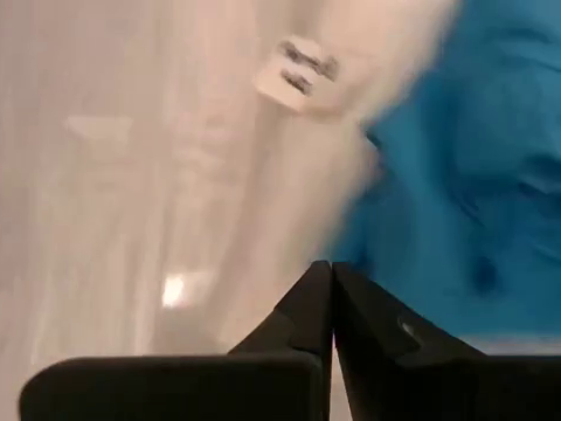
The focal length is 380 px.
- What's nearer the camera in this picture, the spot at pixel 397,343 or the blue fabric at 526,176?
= spot at pixel 397,343
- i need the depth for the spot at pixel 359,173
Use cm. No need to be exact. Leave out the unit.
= 22
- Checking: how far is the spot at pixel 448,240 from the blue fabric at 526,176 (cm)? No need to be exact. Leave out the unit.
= 5
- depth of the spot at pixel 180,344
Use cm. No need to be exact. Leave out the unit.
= 19
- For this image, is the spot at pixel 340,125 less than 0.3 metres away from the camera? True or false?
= true
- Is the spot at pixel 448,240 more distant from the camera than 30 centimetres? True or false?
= false
